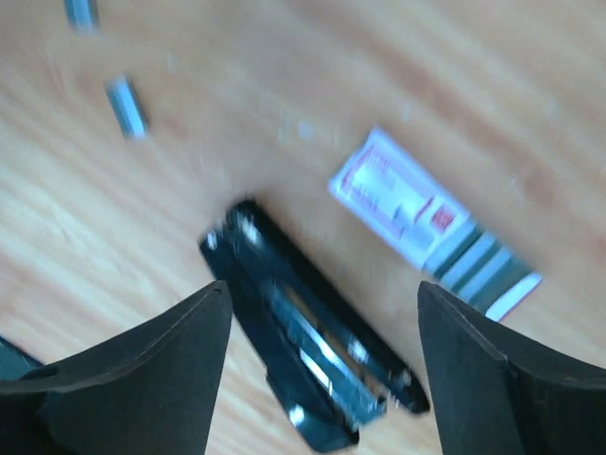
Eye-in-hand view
How far across, left or right, is the small box near x=384, y=187 from the jaws? [millimeters]
=> 36 to the right
Left/right offset of the black stapler near x=336, y=371 with respect to the end effector? [millimeters]
=> 12 to the right
Distance from the jaw tips to the small box near x=384, y=187 along the approach axis? [millimeters] Digits only.
=> 84
